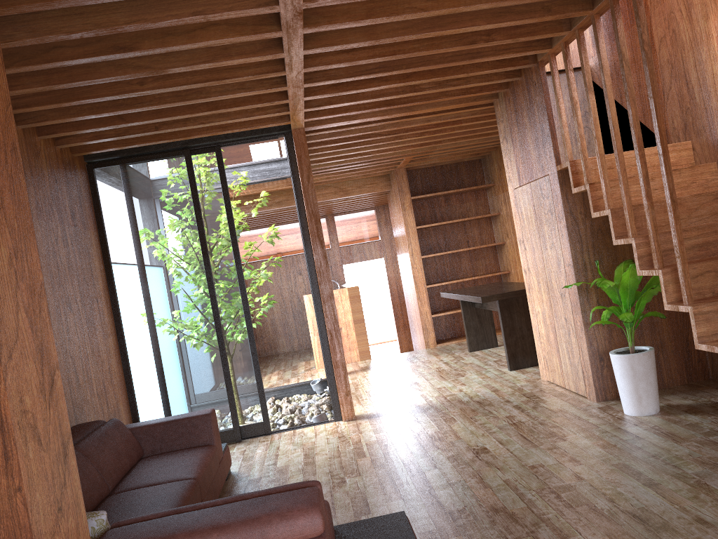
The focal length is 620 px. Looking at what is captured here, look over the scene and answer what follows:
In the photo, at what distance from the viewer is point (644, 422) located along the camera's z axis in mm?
3570

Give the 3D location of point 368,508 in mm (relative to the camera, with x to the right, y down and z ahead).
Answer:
(-3, 1141, 3016)

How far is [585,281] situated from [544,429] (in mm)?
1032

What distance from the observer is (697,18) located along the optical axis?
3746 mm

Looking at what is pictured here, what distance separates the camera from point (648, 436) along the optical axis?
10.9 ft

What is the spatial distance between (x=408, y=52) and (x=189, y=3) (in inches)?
53.2

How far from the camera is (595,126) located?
3.60 m

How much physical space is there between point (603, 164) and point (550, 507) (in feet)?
6.46

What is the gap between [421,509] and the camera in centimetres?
289

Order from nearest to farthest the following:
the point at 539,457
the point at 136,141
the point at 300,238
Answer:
the point at 539,457, the point at 136,141, the point at 300,238

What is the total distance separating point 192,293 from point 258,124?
1.36 metres

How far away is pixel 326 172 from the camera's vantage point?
7140mm

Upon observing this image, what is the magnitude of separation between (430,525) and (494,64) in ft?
9.57

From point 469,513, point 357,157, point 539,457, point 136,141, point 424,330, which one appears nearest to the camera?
point 469,513

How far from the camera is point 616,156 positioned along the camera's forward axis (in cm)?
341

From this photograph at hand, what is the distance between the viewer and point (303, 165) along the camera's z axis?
4804mm

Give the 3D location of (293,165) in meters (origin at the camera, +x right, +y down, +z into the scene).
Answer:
(-0.59, -0.84, 4.85)

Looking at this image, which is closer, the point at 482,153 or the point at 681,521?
the point at 681,521

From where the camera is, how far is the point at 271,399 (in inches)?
264

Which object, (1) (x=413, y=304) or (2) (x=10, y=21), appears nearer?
(2) (x=10, y=21)

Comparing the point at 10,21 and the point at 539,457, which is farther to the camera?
the point at 539,457

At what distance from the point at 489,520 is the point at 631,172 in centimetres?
243

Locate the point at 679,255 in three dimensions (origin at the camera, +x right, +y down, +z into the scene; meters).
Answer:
(1.50, -0.08, 3.00)
